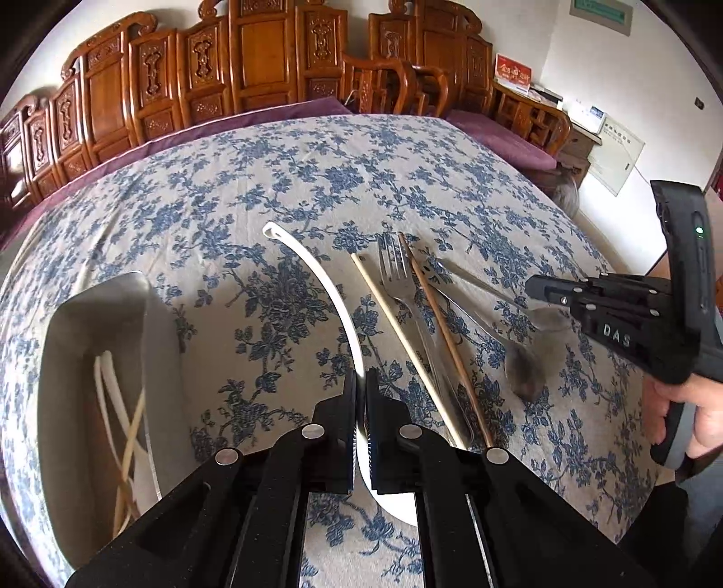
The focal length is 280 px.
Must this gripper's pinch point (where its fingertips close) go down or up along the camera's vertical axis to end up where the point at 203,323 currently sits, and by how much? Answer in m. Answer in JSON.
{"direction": "up", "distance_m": 0.023}

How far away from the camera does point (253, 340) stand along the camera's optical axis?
190mm

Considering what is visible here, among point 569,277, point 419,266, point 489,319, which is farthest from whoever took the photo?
point 569,277

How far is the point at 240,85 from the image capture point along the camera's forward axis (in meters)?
0.751

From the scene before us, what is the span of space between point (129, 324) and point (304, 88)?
113.8 cm

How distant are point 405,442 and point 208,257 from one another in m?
0.239

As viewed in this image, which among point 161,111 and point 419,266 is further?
point 161,111

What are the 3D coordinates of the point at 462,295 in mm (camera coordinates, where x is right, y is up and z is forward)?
(88, 11, 231)

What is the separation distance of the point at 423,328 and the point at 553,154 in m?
1.239

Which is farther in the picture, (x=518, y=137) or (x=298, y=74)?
(x=518, y=137)

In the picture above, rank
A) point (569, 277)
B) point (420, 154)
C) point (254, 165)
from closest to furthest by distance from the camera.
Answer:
point (569, 277)
point (254, 165)
point (420, 154)

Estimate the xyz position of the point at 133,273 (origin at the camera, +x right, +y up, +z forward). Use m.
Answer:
(-0.162, 0.024, 0.147)

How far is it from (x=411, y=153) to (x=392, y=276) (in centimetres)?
27.8

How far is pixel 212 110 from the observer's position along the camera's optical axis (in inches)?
30.73

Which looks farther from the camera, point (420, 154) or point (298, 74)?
point (298, 74)

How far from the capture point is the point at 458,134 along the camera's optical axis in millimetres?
503

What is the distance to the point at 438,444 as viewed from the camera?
69mm

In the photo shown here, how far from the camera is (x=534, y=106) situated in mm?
833

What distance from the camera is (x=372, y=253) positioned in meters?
0.249

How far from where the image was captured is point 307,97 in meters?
0.893

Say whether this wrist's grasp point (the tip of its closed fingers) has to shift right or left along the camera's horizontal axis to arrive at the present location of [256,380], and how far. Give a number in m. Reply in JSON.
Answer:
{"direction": "left", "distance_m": 0.070}

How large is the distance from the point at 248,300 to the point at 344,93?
110.3cm

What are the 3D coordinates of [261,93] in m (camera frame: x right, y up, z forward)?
(-0.398, 0.853, 0.812)

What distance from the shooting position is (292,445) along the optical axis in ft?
0.226

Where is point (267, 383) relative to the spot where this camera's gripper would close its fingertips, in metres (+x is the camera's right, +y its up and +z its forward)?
(-0.062, -0.016, 0.042)

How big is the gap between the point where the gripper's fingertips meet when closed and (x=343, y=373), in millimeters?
55

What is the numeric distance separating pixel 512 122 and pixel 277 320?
58.19 inches
